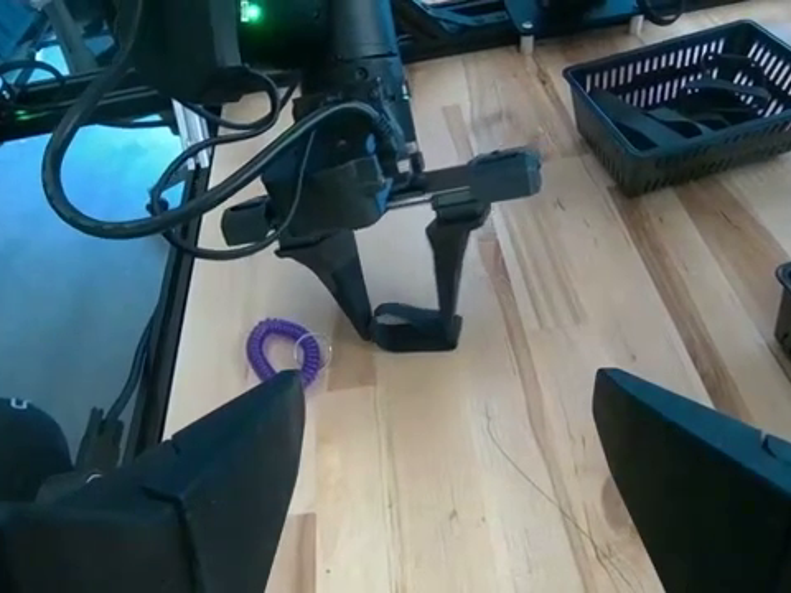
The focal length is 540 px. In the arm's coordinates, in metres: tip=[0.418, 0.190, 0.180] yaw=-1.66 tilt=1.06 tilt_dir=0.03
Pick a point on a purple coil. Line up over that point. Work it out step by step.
Purple coil: pixel (272, 328)
Going straight down, the gripper lands at: (511, 581)
Offset right in the picture: about -0.137 m
Offset up in the picture: about 0.149 m
Picture right, in the arm's axes = (cos(yaw), sin(yaw)) = (cos(-1.66), sin(-1.66)) = (-0.089, -0.996)
Picture up, in the arm's axes = (-sin(yaw), cos(yaw)) = (0.996, -0.089)
Move = offset right * picture right + offset up * picture up = -0.137 * (-0.089, -0.996) + 0.149 * (0.996, -0.089) = (0.161, 0.123) m
New position = tip + move = (0.418, 0.190) + (0.161, 0.123) = (0.579, 0.313) m
Length of the move = sqrt(0.161^2 + 0.123^2) = 0.203 m
Lined up before the move (within 0.02 m)? 0.203 >= 0.02, so no
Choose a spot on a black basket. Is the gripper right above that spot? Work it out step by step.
Black basket: pixel (646, 74)
Going straight down, the gripper lands at: (511, 581)
Offset right in the picture: about 0.146 m
Offset up in the picture: about 0.344 m
Picture right, in the arm's axes = (cos(yaw), sin(yaw)) = (cos(-1.66), sin(-1.66)) = (-0.089, -0.996)
Picture up, in the arm's axes = (-sin(yaw), cos(yaw)) = (0.996, -0.089)
Move = offset right * picture right + offset up * picture up = 0.146 * (-0.089, -0.996) + 0.344 * (0.996, -0.089) = (0.330, -0.176) m
New position = tip + move = (0.418, 0.190) + (0.330, -0.176) = (0.748, 0.014) m
Length of the move = sqrt(0.330^2 + (-0.176)^2) = 0.374 m
Lined up (within 0.02 m)? 0.374 >= 0.02, so no
